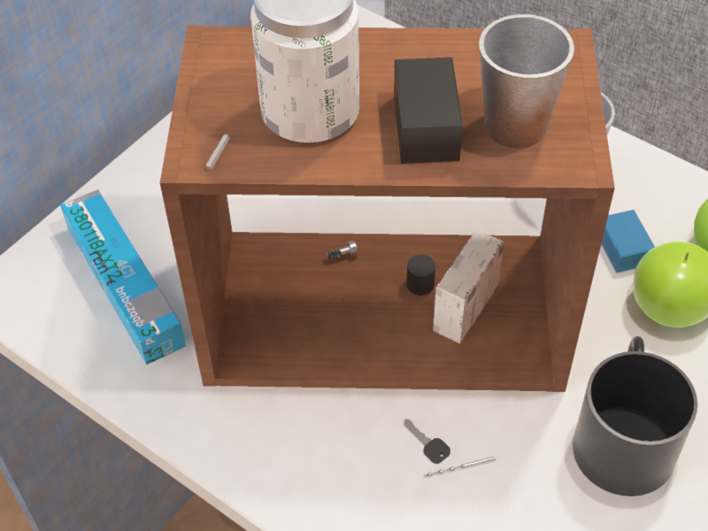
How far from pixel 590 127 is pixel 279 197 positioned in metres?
0.426

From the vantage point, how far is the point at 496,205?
122.0 cm

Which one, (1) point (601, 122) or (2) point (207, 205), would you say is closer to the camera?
(1) point (601, 122)

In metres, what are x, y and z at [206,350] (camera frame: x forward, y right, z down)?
(1.040, -0.131, 0.075)

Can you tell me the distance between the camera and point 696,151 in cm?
145.2

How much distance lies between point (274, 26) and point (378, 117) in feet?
0.443

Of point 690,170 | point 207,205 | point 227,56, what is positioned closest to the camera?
point 227,56

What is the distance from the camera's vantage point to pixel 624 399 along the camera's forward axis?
1053 mm

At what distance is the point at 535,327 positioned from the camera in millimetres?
1109

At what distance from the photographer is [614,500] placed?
1010mm

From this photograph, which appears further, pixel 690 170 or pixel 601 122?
pixel 690 170

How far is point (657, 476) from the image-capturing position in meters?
0.991

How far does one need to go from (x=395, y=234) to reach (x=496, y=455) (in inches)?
10.29

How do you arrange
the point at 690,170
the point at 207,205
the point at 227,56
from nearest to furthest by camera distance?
1. the point at 227,56
2. the point at 207,205
3. the point at 690,170

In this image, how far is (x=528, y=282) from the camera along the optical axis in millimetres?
1142

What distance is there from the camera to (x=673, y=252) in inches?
42.67

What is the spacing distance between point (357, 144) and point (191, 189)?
0.426ft

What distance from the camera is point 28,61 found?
1.129 m

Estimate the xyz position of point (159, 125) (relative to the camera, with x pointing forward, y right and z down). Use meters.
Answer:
(1.300, -0.216, -0.156)

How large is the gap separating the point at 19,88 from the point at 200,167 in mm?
349

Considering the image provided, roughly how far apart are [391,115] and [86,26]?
418mm

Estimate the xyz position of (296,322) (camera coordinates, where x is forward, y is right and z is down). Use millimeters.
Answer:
(1116, -55, 55)
